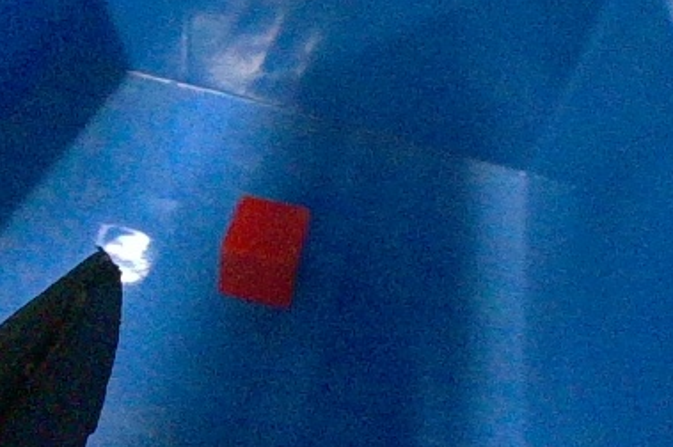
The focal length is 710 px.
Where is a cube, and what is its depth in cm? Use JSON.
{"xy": [263, 249], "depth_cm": 32.8}
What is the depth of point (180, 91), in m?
0.455
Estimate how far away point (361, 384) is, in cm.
32.3
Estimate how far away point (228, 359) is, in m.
0.320
